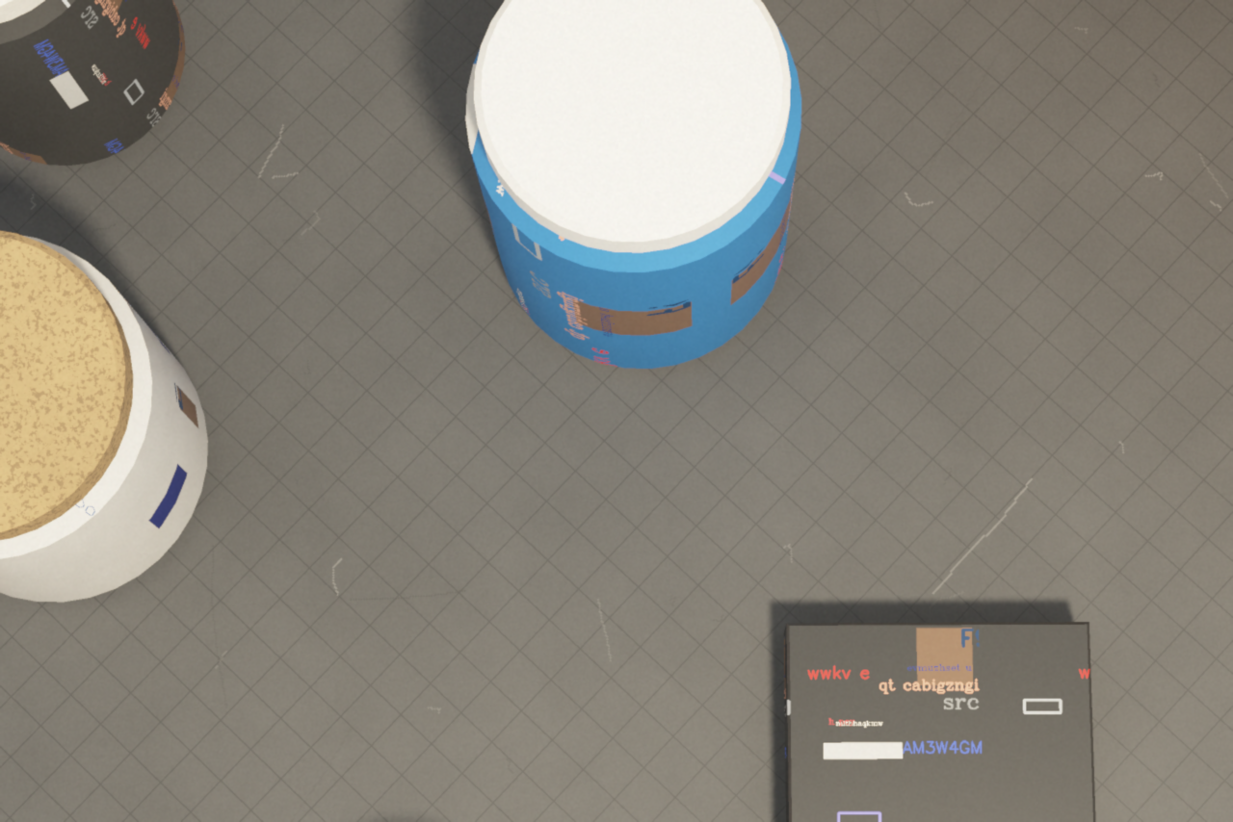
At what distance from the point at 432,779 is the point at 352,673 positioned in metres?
0.04

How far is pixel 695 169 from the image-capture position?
2.321 ft

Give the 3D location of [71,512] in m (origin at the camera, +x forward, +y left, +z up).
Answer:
(0.744, 0.143, -0.027)

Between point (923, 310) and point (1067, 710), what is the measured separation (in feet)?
0.43

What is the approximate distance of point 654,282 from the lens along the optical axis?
0.74m

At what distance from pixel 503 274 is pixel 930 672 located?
0.18 m

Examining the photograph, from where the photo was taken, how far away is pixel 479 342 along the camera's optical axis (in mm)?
850

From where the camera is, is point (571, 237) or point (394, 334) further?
point (394, 334)

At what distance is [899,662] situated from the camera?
0.80 m

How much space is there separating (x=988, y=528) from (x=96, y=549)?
0.849 feet

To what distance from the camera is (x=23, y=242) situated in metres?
0.74

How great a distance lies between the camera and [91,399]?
733 millimetres

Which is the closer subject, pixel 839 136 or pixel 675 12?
pixel 675 12

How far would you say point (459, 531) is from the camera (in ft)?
2.75

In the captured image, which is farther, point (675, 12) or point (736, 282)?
point (736, 282)

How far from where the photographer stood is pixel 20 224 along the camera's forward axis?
2.825ft

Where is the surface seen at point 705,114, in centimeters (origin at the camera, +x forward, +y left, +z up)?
(71.0, -2.2, 7.4)
